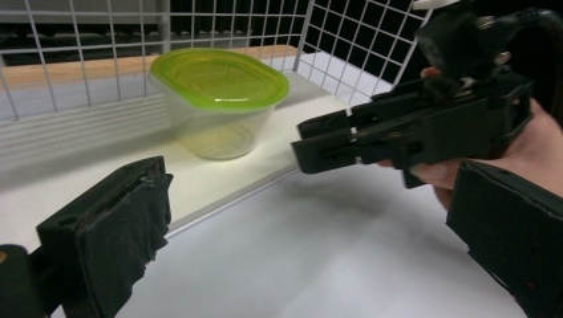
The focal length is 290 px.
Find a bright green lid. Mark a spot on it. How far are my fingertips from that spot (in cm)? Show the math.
Where the fingertips would meet: pixel (307, 175), depth ≈ 11.2 cm
Bright green lid: pixel (223, 81), depth ≈ 24.8 cm
Forward = object depth − fingertip depth = 24.8 − 11.2 = 13.6 cm
Right of the fingertips ≈ -5.9 cm
Down from the fingertips ≈ -7.3 cm
Distance = √(forward² + right² + down²) = √(13.6² + (-5.9)² + (-7.3)²) = 16.5 cm
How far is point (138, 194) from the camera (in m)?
0.07
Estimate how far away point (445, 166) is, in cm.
17.4
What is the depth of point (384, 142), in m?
0.17
